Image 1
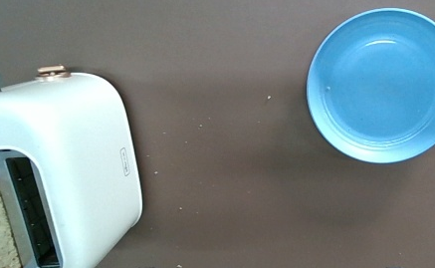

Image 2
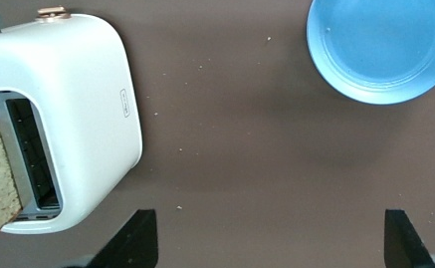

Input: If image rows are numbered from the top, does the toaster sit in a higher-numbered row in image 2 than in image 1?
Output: no
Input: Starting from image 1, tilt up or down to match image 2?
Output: down
